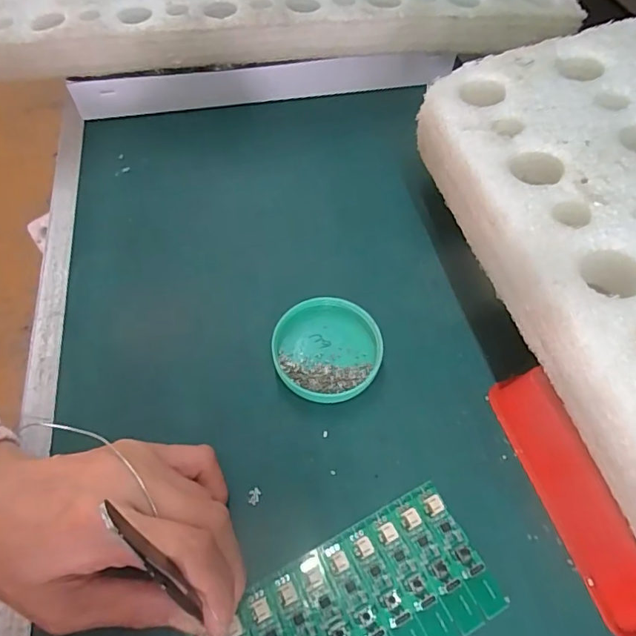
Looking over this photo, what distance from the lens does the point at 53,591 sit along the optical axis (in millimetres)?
203

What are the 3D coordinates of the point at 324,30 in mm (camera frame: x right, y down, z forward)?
(4, -235, 384)

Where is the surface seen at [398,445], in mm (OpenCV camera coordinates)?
(44, 70, 285)

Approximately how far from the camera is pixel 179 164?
1.335 ft

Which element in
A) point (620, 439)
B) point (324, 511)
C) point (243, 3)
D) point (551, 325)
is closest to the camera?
point (620, 439)

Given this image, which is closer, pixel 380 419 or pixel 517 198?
pixel 517 198

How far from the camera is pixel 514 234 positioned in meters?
0.238

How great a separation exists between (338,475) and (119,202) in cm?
26.7

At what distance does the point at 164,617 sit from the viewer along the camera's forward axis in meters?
0.213

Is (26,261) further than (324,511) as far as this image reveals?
Yes

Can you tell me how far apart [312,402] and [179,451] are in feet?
0.266

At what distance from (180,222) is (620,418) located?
30.8 cm

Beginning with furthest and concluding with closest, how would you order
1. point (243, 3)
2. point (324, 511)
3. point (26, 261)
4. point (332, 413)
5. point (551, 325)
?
1. point (26, 261)
2. point (243, 3)
3. point (332, 413)
4. point (324, 511)
5. point (551, 325)

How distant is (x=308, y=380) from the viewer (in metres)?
0.296

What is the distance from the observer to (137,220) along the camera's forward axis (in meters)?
0.374

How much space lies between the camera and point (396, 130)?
0.436 meters

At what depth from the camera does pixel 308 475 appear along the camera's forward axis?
275 millimetres

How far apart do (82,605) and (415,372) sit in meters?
0.203

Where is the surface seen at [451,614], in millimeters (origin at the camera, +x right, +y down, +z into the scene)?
(61, 137, 243)

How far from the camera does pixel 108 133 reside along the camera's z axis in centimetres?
41.8

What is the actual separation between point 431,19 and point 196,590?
0.424 m

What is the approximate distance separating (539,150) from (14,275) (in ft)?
4.560
